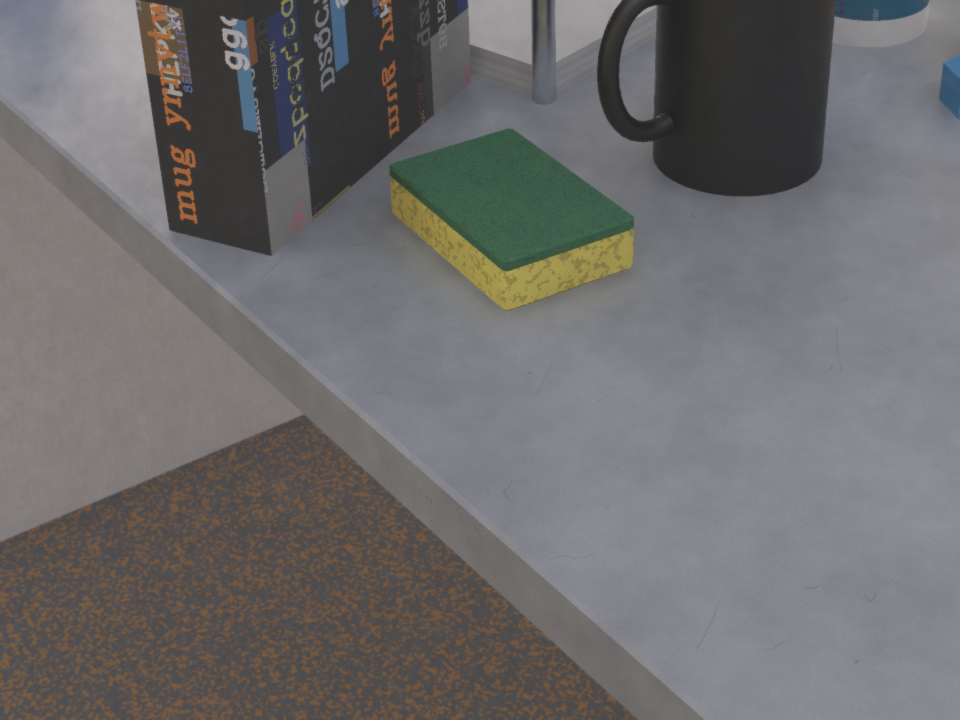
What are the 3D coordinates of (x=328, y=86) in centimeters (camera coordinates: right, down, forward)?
(-6.8, -12.2, 80.2)

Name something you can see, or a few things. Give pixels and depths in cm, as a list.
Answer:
- mug (729,91): 79.7 cm

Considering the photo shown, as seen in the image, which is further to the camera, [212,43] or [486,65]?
[486,65]

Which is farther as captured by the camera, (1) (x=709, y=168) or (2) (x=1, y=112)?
(2) (x=1, y=112)

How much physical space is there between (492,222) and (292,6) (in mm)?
125

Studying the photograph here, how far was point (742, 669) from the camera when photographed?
0.57 meters

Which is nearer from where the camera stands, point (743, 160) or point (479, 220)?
point (479, 220)

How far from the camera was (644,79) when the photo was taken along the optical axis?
36.63 inches

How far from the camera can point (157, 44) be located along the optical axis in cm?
75.9

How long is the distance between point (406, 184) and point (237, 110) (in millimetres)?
84

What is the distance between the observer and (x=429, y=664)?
161.8 cm

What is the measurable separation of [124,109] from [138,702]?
31.74 inches

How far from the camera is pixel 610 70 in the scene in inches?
31.20

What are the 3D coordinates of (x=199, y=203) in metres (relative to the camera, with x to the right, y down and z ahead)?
(-0.125, -0.070, 0.797)

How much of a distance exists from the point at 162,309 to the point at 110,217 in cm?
92.0

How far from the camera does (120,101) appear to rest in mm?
928

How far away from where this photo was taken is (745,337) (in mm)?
729

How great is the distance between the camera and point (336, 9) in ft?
2.60
